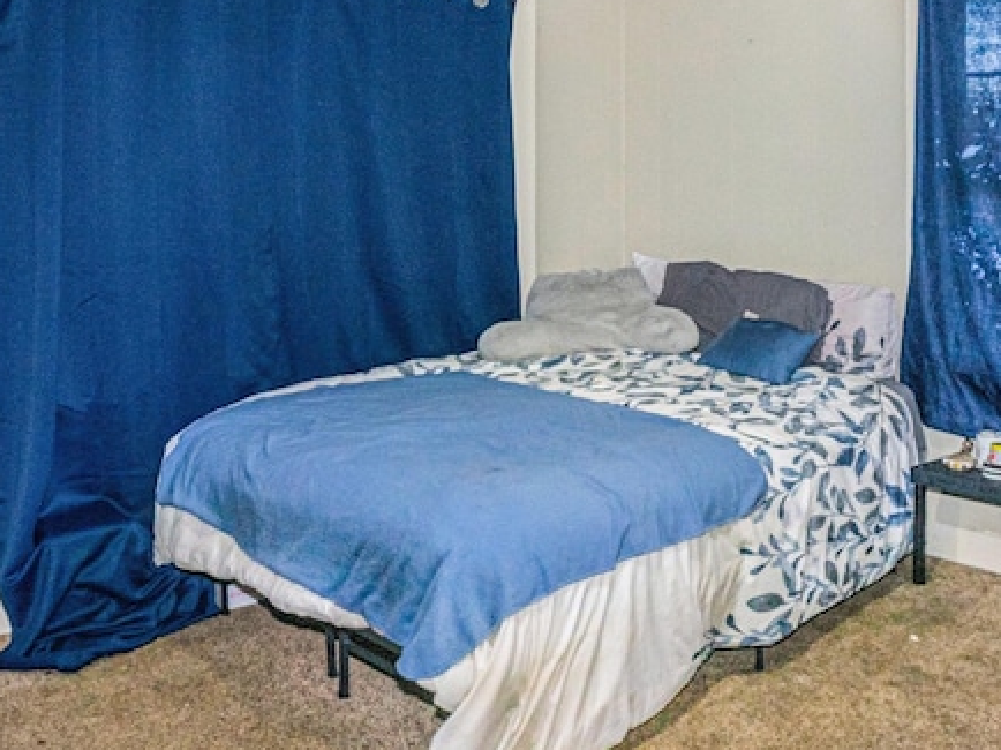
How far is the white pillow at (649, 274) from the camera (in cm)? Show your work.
Opposite edges: (631, 257), (667, 267)
Real size: about 14.5 cm
Apparent size = sqrt((667 - 631)^2 + (267 - 257)^2) = 37 px
Focal length: about 1130 px
Distance from the camera = focal length * real size / apparent size = 1130 * 14.5 / 37 = 442.8 cm
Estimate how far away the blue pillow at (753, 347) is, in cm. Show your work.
Opposite edges: (699, 360), (821, 333)
Real size: about 40.8 cm
Apparent size = sqrt((821 - 699)^2 + (360 - 333)^2) = 125 px
Distance from the camera = focal length * real size / apparent size = 1130 * 40.8 / 125 = 368.8 cm
